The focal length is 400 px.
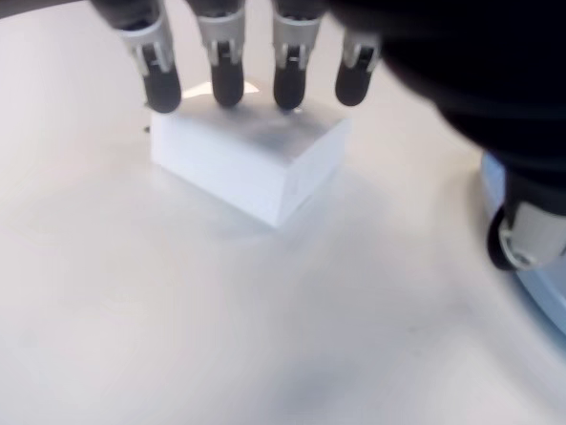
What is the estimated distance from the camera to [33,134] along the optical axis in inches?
6.75

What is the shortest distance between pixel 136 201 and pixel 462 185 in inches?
6.25

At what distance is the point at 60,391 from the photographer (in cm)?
8.4

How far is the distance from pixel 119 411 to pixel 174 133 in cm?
10.0

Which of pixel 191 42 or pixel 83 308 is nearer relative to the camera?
pixel 83 308

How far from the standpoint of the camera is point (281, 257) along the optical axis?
13.6cm

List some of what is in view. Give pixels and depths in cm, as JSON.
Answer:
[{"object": "small white block", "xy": [251, 161], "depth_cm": 13.4}]

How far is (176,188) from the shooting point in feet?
0.51

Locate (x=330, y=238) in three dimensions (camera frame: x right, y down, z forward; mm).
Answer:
(18, 10, 148)

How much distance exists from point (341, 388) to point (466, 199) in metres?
0.13

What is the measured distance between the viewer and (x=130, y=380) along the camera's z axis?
0.301 feet

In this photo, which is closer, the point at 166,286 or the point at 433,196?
the point at 166,286

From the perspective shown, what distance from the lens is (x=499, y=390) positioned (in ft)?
0.34

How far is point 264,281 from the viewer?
127 mm

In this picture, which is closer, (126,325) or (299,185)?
(126,325)

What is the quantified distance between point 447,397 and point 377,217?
0.08 m

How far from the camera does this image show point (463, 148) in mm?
231

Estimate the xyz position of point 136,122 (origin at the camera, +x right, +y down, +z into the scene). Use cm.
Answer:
(-7.5, -4.6, 19.0)
